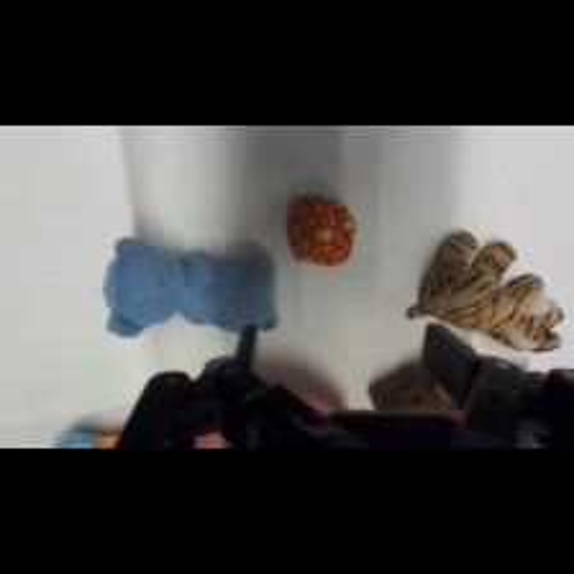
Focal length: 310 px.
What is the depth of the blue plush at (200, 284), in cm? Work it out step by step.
Actual span ≈ 13.9 cm
Edges: (105, 289), (272, 281)
Apparent span = sqrt((272 - 105)^2 + (289 - 281)^2) = 167 px
Distance from the camera = focal length * actual span / apparent span = 310 * 13.9 / 167 = 25.8 cm
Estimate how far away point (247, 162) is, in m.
0.304
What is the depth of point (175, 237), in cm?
31.5
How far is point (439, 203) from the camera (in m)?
0.321
